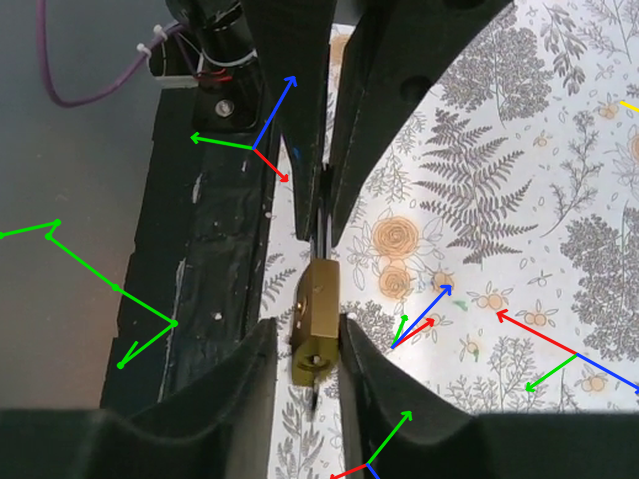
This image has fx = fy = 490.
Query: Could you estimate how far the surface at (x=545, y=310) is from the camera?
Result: 38.5 cm.
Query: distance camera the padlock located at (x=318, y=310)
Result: 12.8 cm.
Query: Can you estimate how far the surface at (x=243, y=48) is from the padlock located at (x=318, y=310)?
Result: 40.9 cm.
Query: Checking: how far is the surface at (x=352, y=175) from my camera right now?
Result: 15.5 cm.
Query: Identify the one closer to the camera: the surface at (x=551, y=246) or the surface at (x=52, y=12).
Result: The surface at (x=551, y=246).
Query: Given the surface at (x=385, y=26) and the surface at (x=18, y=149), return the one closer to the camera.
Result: The surface at (x=385, y=26).
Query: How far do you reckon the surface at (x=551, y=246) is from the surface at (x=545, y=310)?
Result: 5.6 cm.
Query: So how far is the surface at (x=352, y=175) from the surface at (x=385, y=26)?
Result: 5.4 cm.
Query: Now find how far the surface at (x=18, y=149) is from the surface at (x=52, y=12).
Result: 19.6 cm.
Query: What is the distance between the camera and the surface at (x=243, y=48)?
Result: 47.6 cm.
